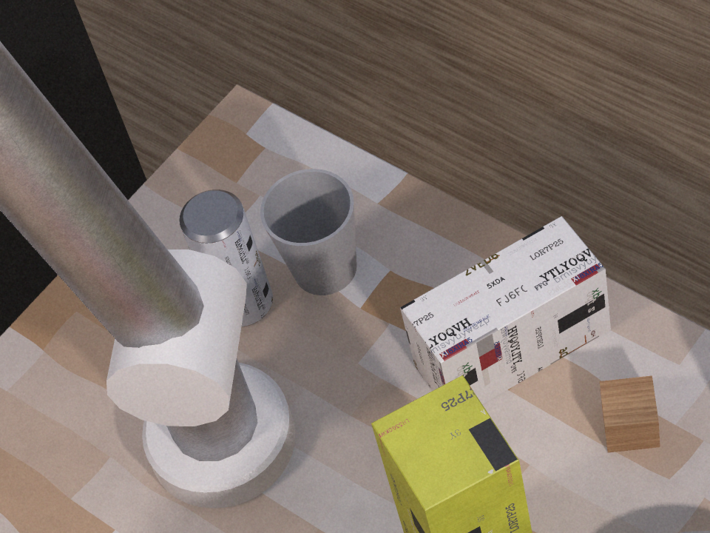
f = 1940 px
Input: distance camera the spot at (547, 393)
[cm] Round it.
Output: 157 centimeters.
Input: Range to the cube @ (630, 414) (cm)? Round it.
Output: 150 centimeters.
Input: Give me the range from the camera to the can @ (230, 242). [cm] Round it.
Output: 156 centimeters.
